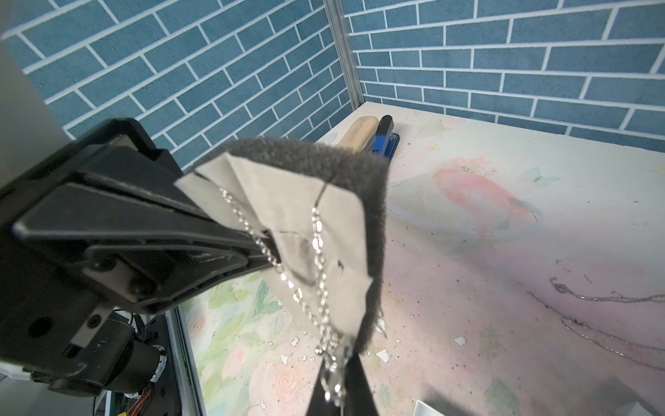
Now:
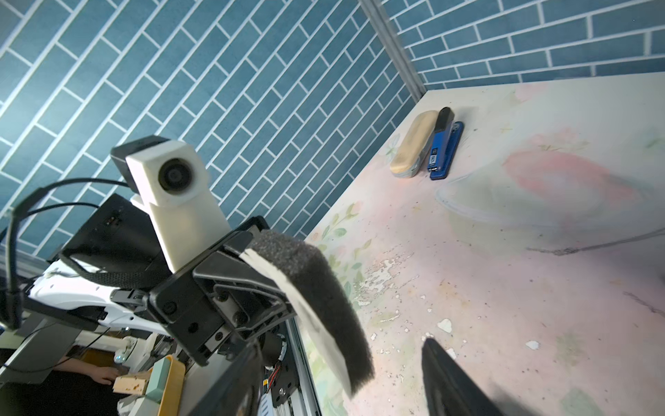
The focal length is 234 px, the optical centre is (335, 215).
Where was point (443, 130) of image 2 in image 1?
[384, 135]
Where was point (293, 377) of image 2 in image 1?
[172, 403]
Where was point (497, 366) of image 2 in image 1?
[430, 364]
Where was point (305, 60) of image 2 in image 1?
[248, 13]
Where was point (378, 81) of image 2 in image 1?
[323, 74]
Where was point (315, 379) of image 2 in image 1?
[207, 404]
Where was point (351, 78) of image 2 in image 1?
[296, 58]
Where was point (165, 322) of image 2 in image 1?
moved
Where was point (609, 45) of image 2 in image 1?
[510, 101]
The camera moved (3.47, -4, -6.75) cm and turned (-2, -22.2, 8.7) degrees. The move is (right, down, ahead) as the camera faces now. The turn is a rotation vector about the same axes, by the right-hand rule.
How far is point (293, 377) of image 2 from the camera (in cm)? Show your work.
In image 1: (172, 403)
Lens distortion: small, but non-square pixels can throw off triangulation
Depth ≈ 46.7 cm
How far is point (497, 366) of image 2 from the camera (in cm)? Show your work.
In image 1: (430, 364)
Lens distortion: small, but non-square pixels can throw off triangulation
Depth ≈ 28.0 cm
